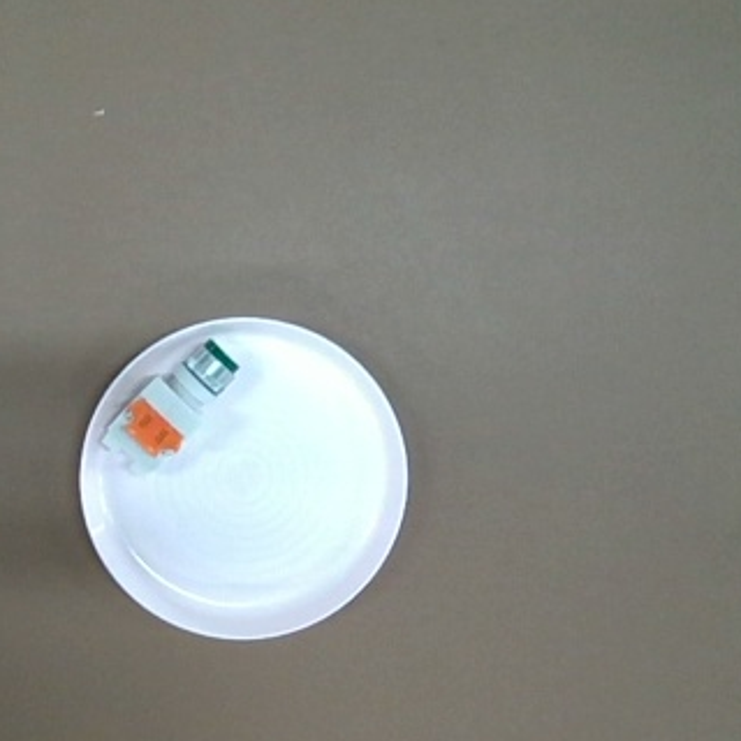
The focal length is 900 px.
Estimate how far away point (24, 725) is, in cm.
54.0
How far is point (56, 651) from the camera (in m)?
0.533
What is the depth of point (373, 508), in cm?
51.5
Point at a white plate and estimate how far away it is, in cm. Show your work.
Pixel: (260, 526)
Edge pixels: (79, 478), (406, 478)
Size in pixels = 406 - 79 = 327 px
True size: about 18.4 cm
Distance = focal length * true size / size in pixels = 900 * 18.4 / 327 = 50.6 cm
